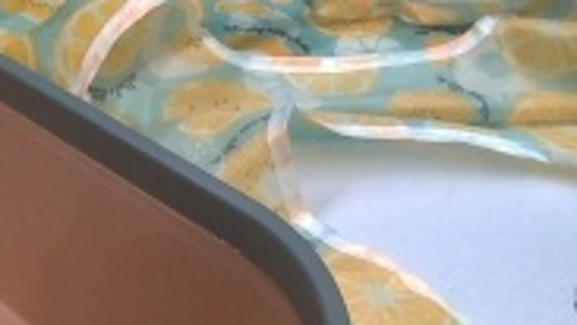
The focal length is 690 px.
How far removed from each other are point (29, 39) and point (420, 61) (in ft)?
0.64

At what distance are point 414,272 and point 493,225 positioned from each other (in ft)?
0.16

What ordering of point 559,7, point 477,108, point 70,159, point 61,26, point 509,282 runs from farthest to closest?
point 559,7, point 477,108, point 61,26, point 509,282, point 70,159

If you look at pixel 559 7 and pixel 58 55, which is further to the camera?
pixel 559 7

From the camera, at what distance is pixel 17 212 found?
0.18 meters

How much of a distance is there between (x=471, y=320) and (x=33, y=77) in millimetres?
168

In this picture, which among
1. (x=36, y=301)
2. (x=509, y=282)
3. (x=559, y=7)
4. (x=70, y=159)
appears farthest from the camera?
(x=559, y=7)

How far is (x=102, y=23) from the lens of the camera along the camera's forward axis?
11.47 inches

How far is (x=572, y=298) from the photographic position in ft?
0.86

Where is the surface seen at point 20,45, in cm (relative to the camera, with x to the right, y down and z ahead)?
(-12.7, -5.5, 31.0)

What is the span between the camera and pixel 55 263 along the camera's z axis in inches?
7.30

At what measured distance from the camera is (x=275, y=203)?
0.27m

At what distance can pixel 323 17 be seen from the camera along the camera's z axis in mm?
385

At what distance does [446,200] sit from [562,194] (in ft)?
0.18

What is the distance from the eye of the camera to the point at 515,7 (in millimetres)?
404

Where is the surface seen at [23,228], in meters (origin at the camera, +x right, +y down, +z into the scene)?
(-0.075, 0.019, 0.187)

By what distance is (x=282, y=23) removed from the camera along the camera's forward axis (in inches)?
14.49

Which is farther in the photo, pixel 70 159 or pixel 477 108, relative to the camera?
pixel 477 108

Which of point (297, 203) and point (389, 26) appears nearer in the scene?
point (297, 203)

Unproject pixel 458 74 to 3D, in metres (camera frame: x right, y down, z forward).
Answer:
(0.085, -0.045, 0.356)

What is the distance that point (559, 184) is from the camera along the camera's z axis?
0.31 meters

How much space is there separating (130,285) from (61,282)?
0.097 ft

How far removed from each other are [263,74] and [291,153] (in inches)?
2.18
